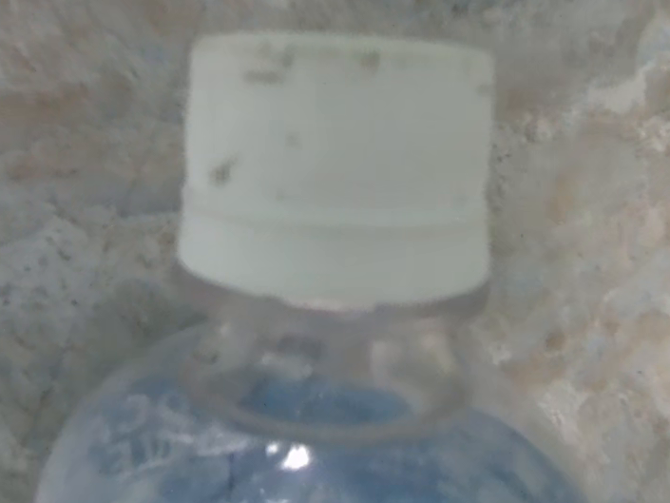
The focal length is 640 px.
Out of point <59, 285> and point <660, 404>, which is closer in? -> Point <59, 285>
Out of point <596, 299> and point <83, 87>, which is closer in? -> Point <83, 87>
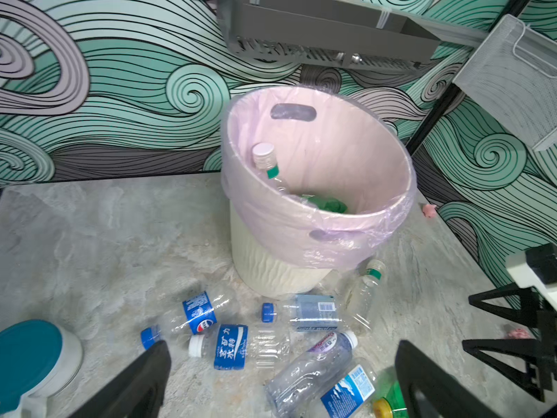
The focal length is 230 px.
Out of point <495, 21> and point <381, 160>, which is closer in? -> Point <381, 160>
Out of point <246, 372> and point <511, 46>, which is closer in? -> Point <246, 372>
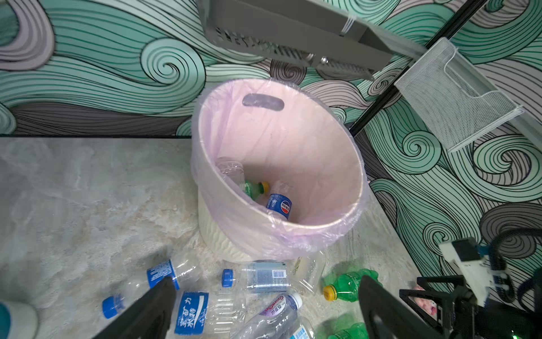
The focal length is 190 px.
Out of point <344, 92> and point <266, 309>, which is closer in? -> Point <266, 309>
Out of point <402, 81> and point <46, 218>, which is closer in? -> Point <46, 218>
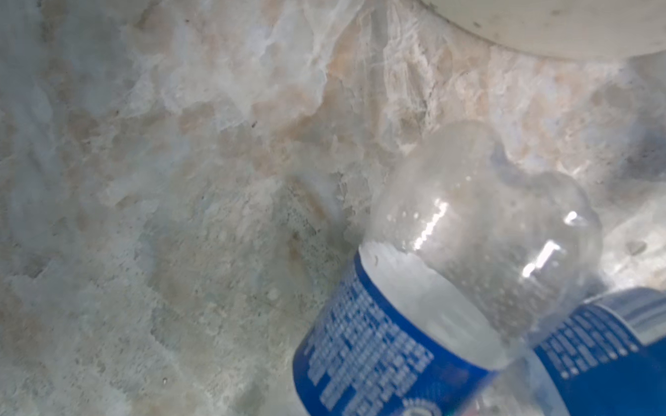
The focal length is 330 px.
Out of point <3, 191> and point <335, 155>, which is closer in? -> Point <335, 155>
